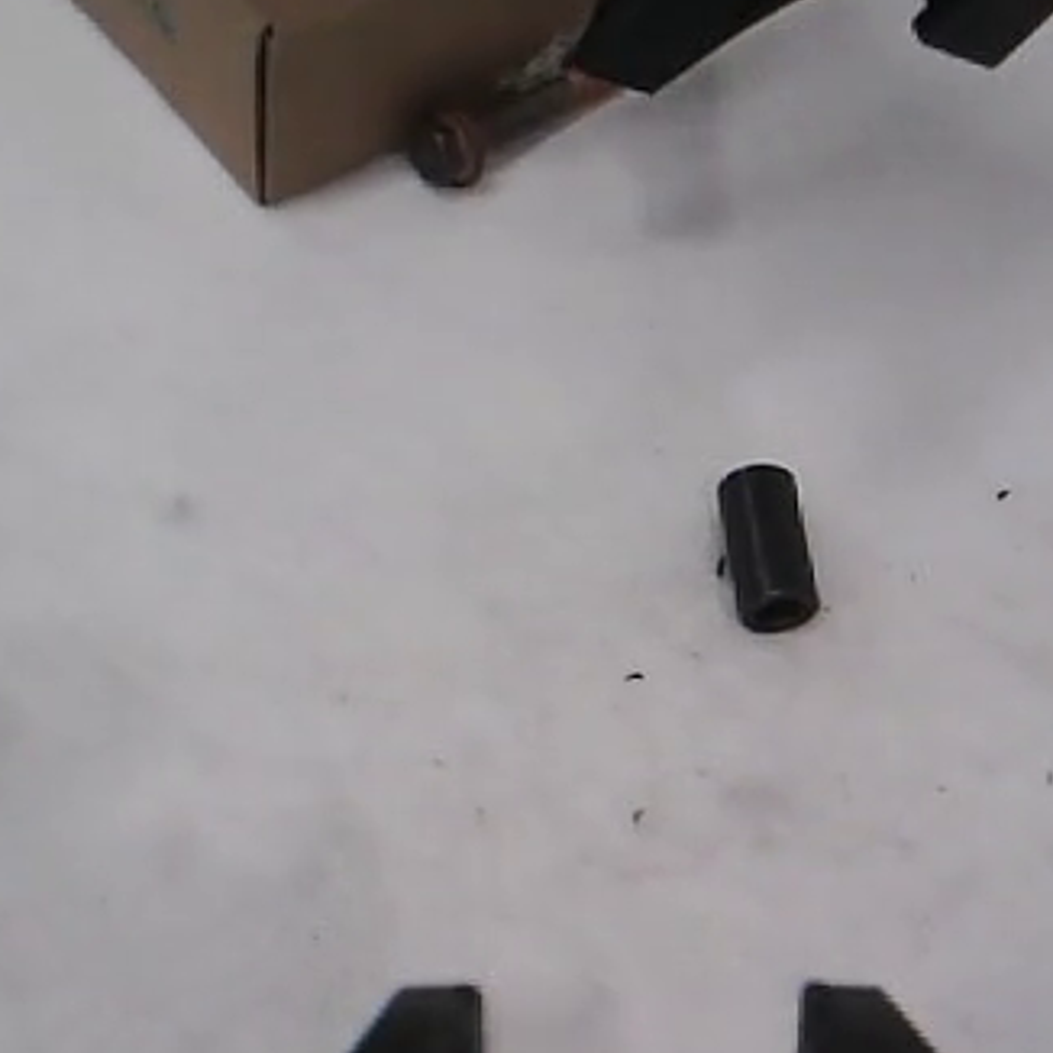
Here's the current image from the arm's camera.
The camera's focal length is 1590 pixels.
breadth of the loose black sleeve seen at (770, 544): 1.8 centimetres.
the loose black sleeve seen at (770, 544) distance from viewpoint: 34.0 centimetres.
